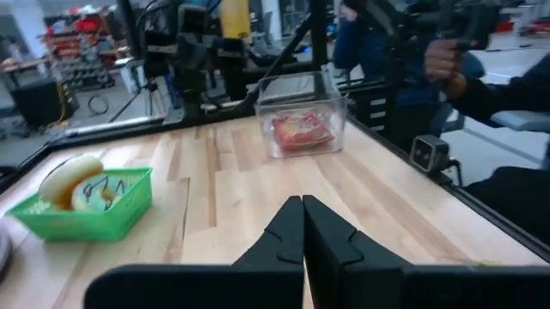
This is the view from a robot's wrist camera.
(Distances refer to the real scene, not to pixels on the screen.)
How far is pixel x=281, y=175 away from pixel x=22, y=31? Around 528.4cm.
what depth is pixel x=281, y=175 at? Looks like 47.5cm.
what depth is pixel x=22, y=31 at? I'd estimate 389.5cm.
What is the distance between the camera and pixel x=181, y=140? Its depth is about 66.7cm.
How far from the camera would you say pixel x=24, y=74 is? The camera is 387.1cm from pixel x=24, y=74.
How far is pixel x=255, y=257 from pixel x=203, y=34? About 56.4cm apart.
